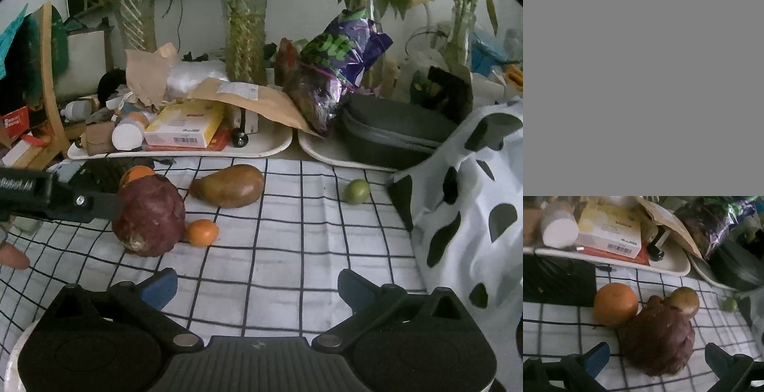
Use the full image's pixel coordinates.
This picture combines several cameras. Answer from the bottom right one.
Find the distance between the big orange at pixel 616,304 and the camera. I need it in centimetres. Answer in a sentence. From the viewpoint of this photo, the big orange at pixel 616,304 is 18.8 centimeters away.
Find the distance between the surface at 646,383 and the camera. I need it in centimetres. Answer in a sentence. From the viewpoint of this photo, the surface at 646,383 is 19.1 centimeters away.
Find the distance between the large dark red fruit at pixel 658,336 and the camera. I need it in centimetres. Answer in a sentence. From the viewpoint of this photo, the large dark red fruit at pixel 658,336 is 16.0 centimeters away.
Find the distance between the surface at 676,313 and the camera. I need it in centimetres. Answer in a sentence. From the viewpoint of this photo, the surface at 676,313 is 18.1 centimeters away.
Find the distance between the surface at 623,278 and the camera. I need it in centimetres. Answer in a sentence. From the viewpoint of this photo, the surface at 623,278 is 27.8 centimeters away.
